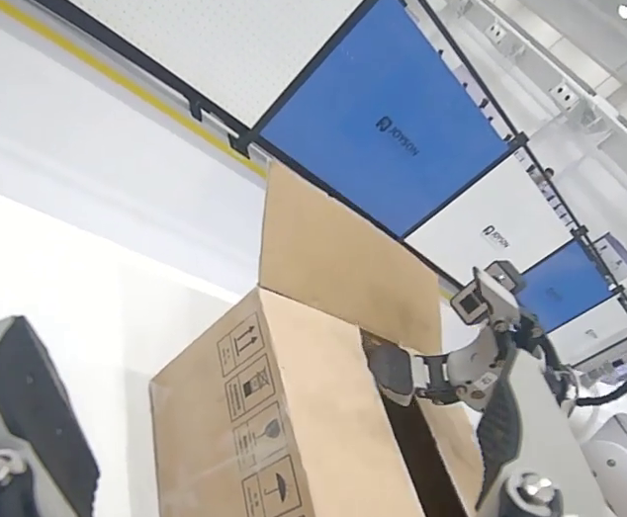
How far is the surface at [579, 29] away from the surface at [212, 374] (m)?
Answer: Roughly 7.73 m in a straight line.
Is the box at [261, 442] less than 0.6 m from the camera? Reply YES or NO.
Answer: YES
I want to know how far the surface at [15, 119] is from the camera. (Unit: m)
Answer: Estimated at 1.51 m.
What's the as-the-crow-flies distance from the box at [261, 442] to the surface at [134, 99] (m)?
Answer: It's about 2.20 m.
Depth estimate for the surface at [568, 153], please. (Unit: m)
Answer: I'd estimate 6.30 m.
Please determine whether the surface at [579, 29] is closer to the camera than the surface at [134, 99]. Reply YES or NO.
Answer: NO
